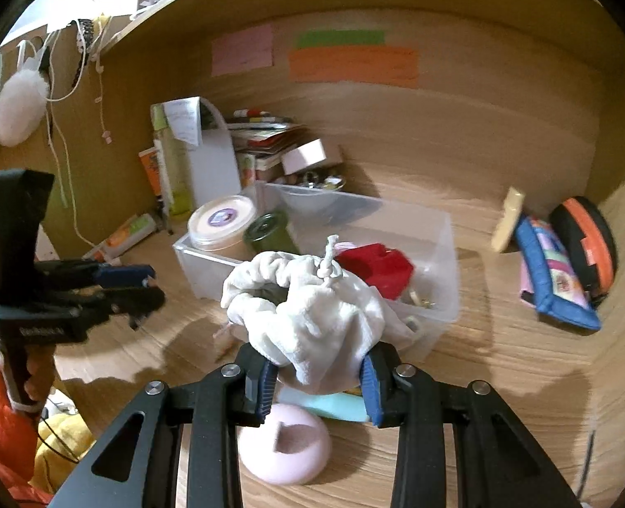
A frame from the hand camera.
In terms of distance to the camera, between the surface at [310, 271] and the surface at [271, 65] the larger belongs to the surface at [271, 65].
The surface at [368, 325] is at a depth of 89 millimeters.
In camera coordinates, the surface at [179, 265] has a depth of 325 millimeters.
